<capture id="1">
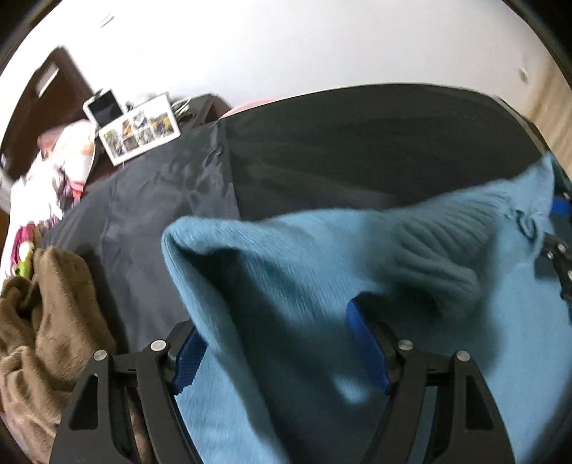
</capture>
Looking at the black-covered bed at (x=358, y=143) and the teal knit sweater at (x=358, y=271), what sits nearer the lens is the teal knit sweater.
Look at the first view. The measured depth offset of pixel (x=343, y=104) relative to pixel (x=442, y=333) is 12.0cm.
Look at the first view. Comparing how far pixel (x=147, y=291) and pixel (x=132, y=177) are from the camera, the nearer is pixel (x=147, y=291).
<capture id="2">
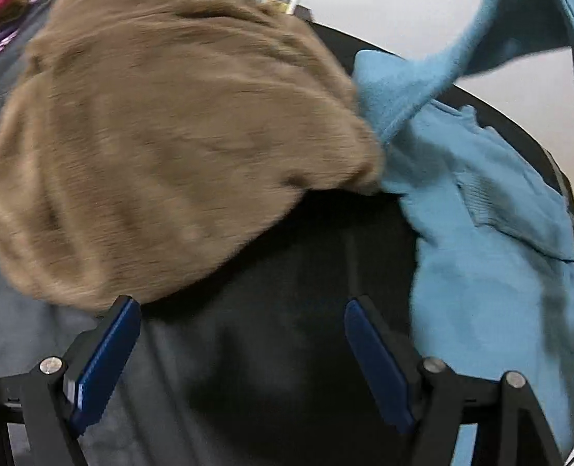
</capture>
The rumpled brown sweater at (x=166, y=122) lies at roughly 14.6cm from the camera.
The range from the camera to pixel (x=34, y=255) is 11.6cm.
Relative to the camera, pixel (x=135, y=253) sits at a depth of 13.6cm.
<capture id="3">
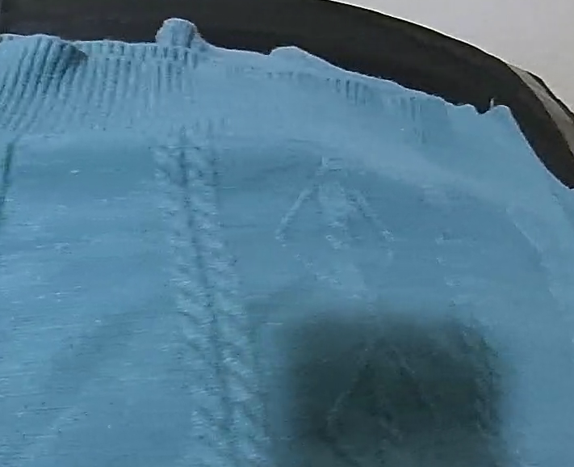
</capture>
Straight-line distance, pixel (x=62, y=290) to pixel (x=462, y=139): 29.0cm.
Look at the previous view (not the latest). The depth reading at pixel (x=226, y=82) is 16.0cm.
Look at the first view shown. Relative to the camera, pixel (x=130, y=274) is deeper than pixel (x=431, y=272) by 6.2cm.
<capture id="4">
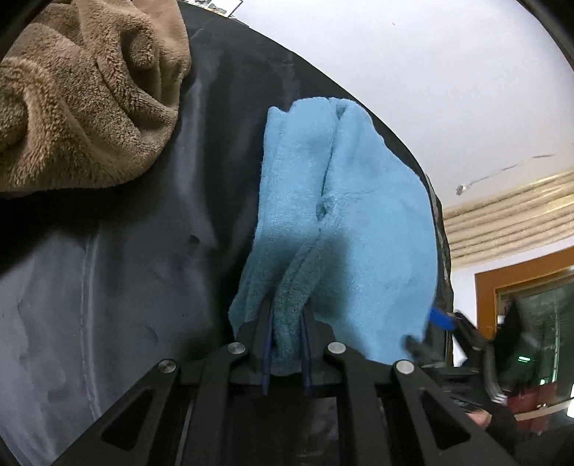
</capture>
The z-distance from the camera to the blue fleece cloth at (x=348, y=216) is 15.9cm.
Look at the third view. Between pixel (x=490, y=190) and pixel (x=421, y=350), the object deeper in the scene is pixel (x=490, y=190).
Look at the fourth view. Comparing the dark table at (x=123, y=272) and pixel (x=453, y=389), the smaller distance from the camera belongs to the dark table at (x=123, y=272).
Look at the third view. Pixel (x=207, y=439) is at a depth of 14.9cm.
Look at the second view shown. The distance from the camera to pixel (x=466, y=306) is 26.1cm.
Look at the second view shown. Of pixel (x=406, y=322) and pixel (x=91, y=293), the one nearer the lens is pixel (x=91, y=293).
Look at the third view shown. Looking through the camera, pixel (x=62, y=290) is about 16.6cm away.
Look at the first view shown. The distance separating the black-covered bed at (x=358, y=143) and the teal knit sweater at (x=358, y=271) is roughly 13.1cm.
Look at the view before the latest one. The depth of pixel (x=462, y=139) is 34.5cm.
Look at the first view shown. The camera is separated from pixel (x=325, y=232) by 11.0cm.
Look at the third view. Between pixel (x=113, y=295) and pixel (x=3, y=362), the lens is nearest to pixel (x=3, y=362).
